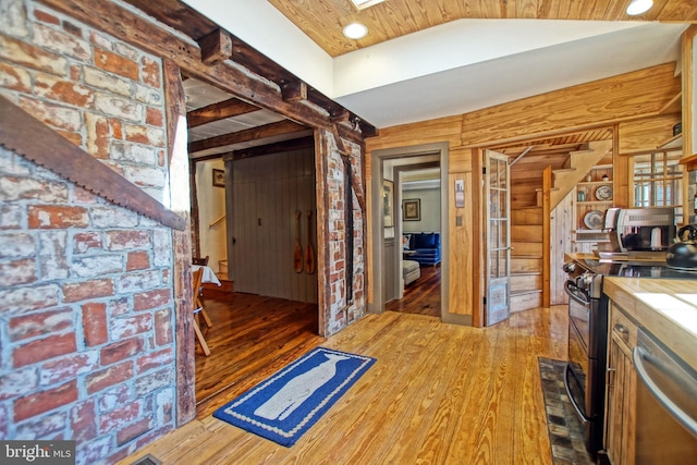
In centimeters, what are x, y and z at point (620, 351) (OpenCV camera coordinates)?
(113, 50, 124)

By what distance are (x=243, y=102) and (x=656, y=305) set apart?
321 cm

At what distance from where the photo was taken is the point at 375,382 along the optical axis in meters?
2.22

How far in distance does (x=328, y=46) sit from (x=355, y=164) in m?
1.40

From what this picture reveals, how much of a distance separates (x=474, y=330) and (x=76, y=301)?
3292 millimetres

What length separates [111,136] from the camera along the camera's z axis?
4.83ft

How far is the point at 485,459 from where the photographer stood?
4.92 feet

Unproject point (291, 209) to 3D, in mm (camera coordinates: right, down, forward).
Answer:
(-864, -345, 4500)

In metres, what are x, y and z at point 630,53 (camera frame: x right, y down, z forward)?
(1.96, -1.24, 2.08)

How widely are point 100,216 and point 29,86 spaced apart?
577mm

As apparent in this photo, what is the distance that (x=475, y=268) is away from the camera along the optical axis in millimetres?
3318

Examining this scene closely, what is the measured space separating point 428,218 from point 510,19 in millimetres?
7541

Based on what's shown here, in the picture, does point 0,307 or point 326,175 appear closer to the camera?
point 0,307

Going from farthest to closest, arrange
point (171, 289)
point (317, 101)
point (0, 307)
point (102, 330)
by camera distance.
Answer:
1. point (317, 101)
2. point (171, 289)
3. point (102, 330)
4. point (0, 307)

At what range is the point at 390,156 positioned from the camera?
3764 mm

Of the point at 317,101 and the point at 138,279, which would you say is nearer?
the point at 138,279

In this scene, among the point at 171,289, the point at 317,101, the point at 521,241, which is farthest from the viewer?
the point at 521,241

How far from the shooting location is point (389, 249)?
434 cm

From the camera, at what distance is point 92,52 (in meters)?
1.42

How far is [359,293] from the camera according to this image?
379 centimetres

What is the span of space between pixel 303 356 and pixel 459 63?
2698mm

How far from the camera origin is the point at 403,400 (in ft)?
6.56
